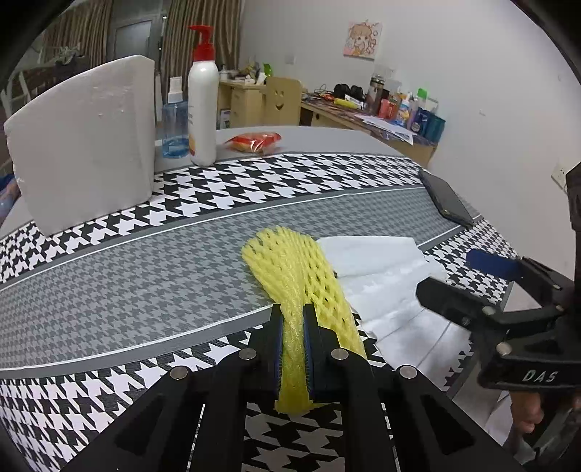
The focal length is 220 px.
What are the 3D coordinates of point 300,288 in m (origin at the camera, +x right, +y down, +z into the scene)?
(0.005, 0.020, 0.129)

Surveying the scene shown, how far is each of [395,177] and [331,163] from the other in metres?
0.123

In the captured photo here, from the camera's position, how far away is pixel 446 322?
0.493 feet

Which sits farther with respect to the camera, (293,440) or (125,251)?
(125,251)

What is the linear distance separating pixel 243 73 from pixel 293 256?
2.932 m

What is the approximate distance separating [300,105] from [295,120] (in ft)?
0.279

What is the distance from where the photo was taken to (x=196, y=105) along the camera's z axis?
0.207m

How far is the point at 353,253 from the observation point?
0.187 metres

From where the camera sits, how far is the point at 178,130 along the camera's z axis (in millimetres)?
258

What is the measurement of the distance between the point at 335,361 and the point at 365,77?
5.202 feet

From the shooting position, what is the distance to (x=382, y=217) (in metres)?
0.245

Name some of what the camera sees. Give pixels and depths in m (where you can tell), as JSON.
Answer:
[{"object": "white plastic pump bottle", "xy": [203, 105], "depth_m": 0.209}, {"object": "yellow foam mesh sleeve", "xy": [291, 268]}, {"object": "white foam block", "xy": [87, 145]}]

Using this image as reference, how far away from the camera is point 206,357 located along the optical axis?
0.115m

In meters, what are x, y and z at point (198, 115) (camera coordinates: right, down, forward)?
(-0.113, -0.166, 0.216)

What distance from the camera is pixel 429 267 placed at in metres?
0.194

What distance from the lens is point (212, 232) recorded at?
7.36 inches

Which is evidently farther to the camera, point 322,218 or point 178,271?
point 322,218

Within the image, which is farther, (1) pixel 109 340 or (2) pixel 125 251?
(2) pixel 125 251
